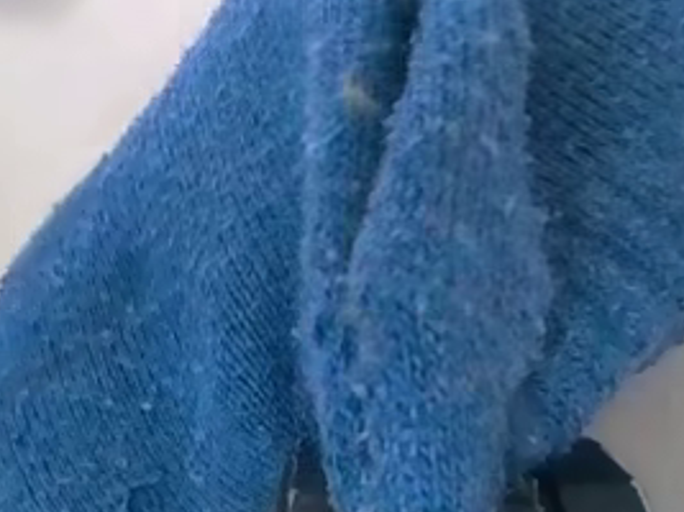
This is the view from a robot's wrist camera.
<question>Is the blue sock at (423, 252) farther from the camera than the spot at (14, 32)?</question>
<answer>No.</answer>
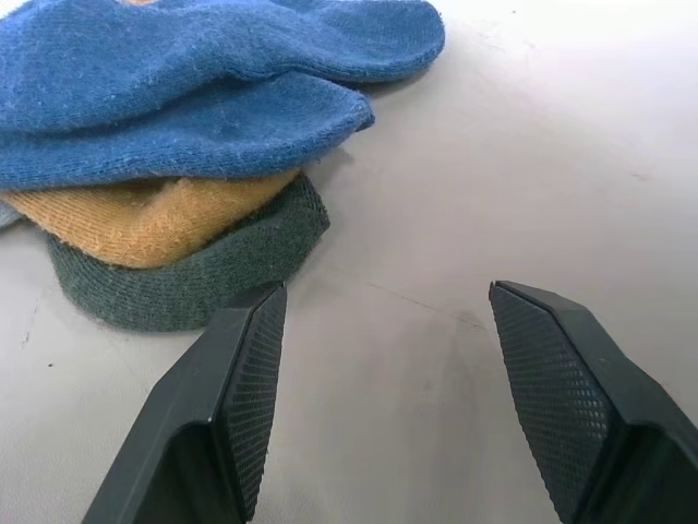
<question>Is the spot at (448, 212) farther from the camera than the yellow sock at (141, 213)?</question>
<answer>Yes.</answer>
